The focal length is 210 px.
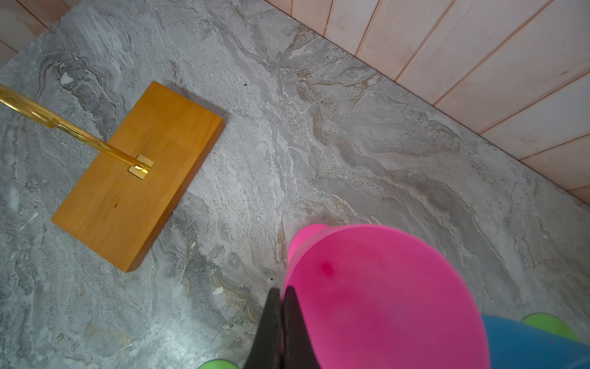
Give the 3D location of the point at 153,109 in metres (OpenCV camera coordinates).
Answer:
(-0.177, -0.095, 0.288)

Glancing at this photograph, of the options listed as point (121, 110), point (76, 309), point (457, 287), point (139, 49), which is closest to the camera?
point (457, 287)

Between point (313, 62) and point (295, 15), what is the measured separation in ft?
0.366

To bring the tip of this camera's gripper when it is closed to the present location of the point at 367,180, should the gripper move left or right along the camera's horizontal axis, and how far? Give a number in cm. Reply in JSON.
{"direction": "right", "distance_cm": 11.9}

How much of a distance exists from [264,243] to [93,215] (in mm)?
216

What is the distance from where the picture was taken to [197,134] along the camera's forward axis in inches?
10.89

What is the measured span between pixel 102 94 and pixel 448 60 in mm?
502

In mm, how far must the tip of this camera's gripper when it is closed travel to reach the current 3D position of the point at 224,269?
183

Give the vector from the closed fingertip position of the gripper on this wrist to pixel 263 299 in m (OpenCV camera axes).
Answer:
(-0.019, 0.083, 0.154)

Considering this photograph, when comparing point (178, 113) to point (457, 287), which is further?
point (178, 113)

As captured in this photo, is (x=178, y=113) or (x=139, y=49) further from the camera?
(x=139, y=49)

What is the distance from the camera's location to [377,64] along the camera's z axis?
1.103ft

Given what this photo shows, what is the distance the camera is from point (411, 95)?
1.016 ft

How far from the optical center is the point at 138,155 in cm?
27.3

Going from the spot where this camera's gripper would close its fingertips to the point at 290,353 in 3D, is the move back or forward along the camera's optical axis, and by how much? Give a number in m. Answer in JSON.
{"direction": "back", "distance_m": 0.035}

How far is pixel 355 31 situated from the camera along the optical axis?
0.321 m

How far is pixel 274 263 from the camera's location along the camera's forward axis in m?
0.257

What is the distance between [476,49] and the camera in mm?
247

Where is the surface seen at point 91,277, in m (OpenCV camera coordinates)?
(-0.237, 0.113, 0.258)

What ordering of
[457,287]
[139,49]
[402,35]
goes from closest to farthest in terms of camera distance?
[457,287], [402,35], [139,49]

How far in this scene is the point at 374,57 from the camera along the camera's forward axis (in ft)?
1.087

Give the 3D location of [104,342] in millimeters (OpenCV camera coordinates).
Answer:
(-207, 178, 241)

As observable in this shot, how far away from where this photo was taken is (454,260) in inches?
10.11

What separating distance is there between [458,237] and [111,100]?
524 millimetres

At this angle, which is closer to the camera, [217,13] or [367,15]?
[367,15]

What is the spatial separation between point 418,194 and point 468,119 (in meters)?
0.149

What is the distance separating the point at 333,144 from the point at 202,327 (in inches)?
10.79
